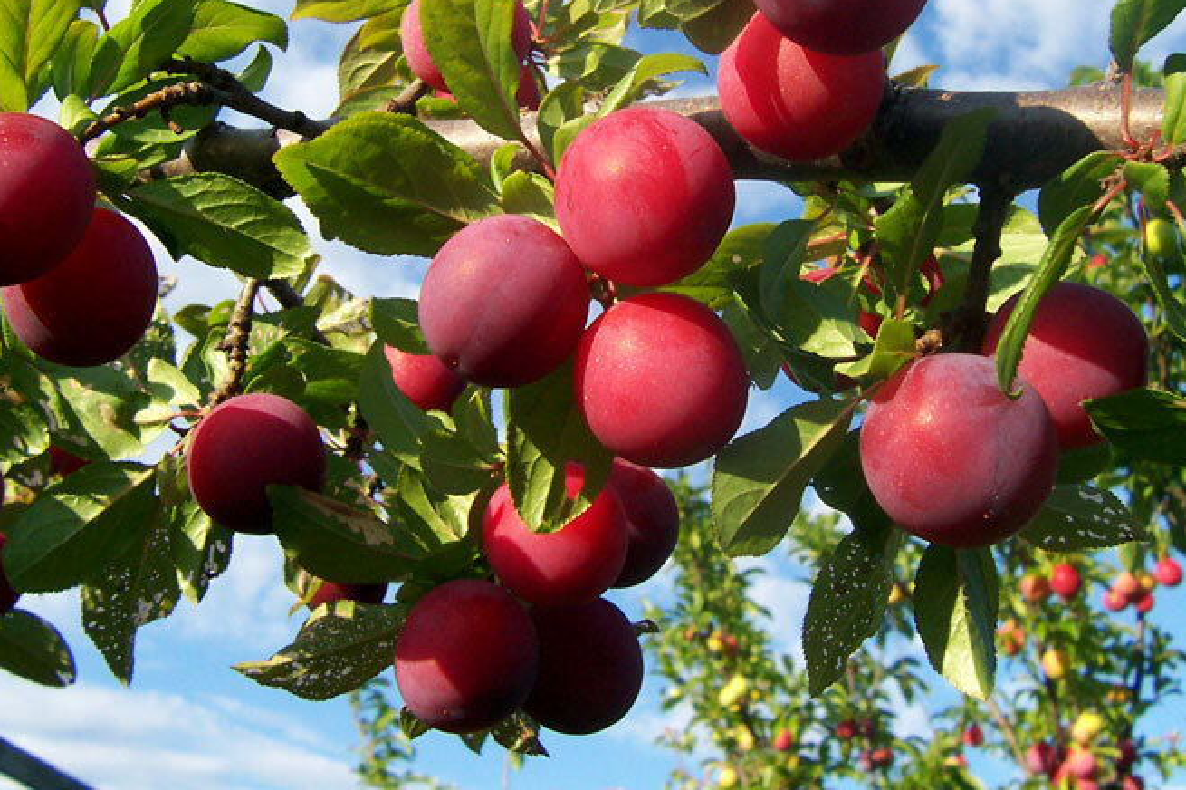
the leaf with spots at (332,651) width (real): 0.9 in
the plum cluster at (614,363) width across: 2.9 in
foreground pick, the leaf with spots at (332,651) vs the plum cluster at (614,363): the plum cluster
